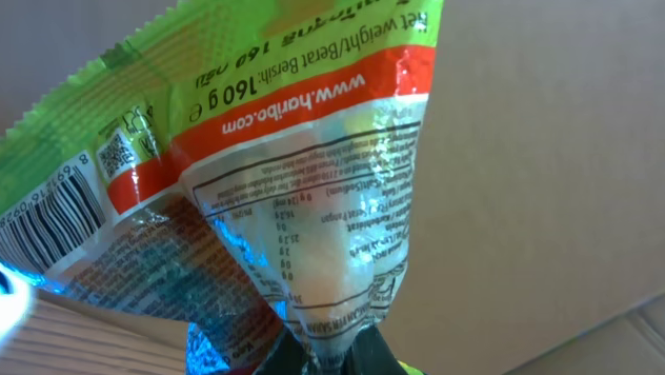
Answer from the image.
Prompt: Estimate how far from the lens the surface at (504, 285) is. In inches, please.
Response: 17.1

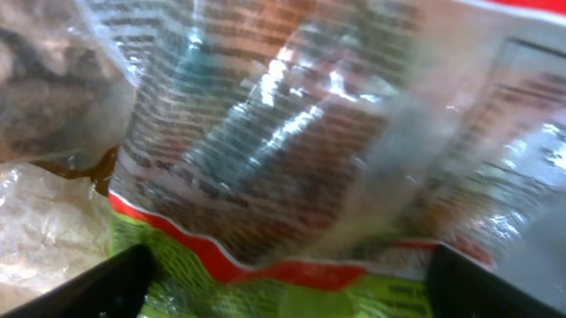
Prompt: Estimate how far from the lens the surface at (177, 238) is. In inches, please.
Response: 3.5

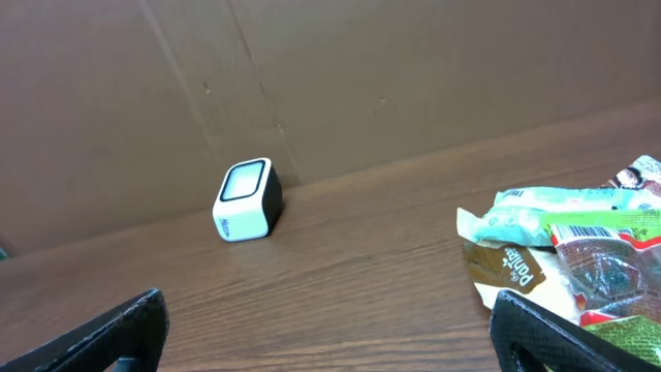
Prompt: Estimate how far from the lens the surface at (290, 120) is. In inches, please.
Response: 23.7

